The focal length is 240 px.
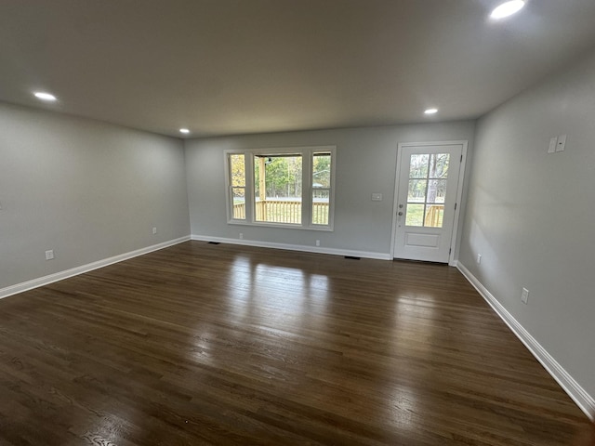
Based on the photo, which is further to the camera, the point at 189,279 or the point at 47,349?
the point at 189,279

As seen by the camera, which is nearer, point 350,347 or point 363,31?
point 363,31

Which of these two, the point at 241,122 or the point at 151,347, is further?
the point at 241,122

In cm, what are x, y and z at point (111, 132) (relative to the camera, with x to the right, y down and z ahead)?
(-310, -151, 403)

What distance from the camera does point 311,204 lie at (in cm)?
483

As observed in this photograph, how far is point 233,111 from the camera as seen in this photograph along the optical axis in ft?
10.9

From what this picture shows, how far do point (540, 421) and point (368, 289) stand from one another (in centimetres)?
190

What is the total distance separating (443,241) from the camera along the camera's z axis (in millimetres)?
4176

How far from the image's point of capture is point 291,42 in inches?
65.7

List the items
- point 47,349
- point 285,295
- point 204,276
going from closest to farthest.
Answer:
point 47,349 < point 285,295 < point 204,276

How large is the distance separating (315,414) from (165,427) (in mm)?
888

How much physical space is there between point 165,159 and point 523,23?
551 centimetres

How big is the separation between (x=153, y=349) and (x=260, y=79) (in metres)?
2.60

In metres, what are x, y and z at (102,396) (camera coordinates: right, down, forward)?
(-1.30, 1.16, 1.62)

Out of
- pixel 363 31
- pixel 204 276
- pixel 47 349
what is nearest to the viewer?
pixel 363 31

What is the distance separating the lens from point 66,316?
8.39 ft

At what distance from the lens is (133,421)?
144 centimetres

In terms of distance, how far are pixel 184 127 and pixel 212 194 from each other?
5.27 ft

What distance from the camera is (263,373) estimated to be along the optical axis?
71.2 inches

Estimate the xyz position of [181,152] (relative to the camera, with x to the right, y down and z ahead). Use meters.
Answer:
(-2.63, -1.60, 5.50)

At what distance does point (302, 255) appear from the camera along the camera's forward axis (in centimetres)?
478

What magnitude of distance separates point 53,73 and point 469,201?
523 centimetres

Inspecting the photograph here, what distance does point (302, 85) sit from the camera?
243cm
